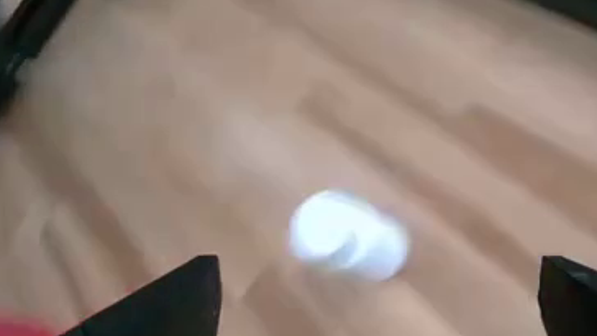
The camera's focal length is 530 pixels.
Pixel (430, 259) — depth (metres)?
Answer: 0.311
Is pixel (389, 64) in front of pixel (164, 99), as seen from the camera?
Answer: yes
Which one is closer to the lens, pixel (214, 220) or pixel (520, 215), in this image?
Answer: pixel (520, 215)
Could you estimate how far pixel (310, 161) is from the camera (metres)?
Answer: 0.386
From where this photo was taken, how far away is pixel (327, 13) (metres)?
Answer: 0.424
Using depth, how far is pixel (310, 161) from pixel (430, 259) (metres)?
Answer: 0.118
